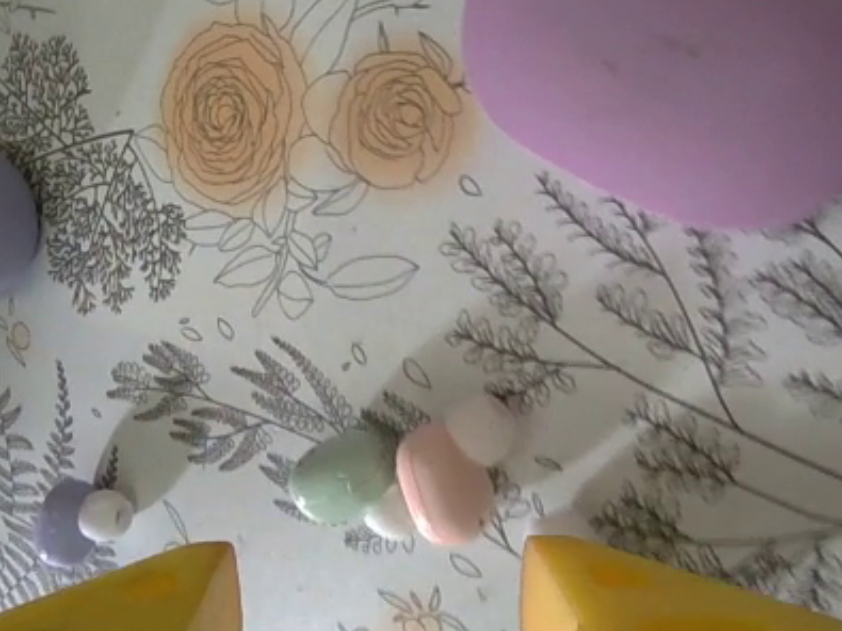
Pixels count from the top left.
[request] Which side, right or left, should the arm veer to avoid clipping the small lavender earbud located at (73, 523)?
[reply] Right
[request] After swapping the positions of the loose pink earbud located at (444, 482) and the small lavender earbud located at (73, 523) in an editor, which side of the loose pink earbud located at (444, 482) is the small lavender earbud located at (73, 523) on, left or right?
[reply] Right
